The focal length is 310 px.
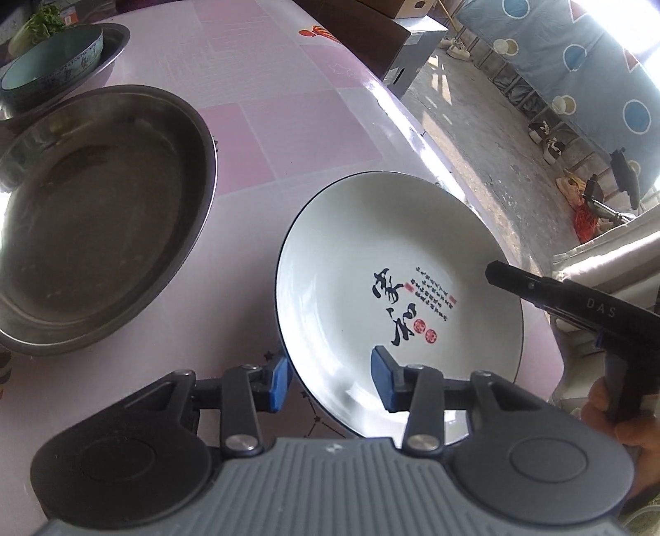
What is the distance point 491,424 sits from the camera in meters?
0.061

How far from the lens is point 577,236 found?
1.306 m

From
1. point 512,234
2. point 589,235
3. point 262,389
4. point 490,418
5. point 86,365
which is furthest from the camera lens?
point 589,235

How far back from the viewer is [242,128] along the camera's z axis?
222 millimetres

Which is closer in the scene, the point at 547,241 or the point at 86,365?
the point at 86,365

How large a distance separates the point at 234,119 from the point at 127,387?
0.710ft

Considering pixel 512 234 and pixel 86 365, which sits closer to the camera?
pixel 86 365

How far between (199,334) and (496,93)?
7.670 ft

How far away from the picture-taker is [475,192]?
106.7 centimetres

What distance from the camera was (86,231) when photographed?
153 millimetres

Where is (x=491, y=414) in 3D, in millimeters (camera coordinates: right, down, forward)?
(41, 34, 66)

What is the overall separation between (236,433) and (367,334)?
0.120 metres

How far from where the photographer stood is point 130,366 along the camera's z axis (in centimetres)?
14.2

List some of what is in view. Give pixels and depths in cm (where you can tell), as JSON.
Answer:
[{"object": "pink table", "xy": [288, 103], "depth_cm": 24.7}, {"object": "empty steel basin", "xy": [99, 214], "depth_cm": 15.9}, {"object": "plate", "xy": [397, 287], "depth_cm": 19.3}, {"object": "pale blue bowl", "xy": [53, 61]}]

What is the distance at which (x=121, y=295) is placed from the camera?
151 mm

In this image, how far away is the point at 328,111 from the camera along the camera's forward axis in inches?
10.19

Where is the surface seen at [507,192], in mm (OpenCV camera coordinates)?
(768, -389, 1158)

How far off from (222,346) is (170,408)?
10.0 cm
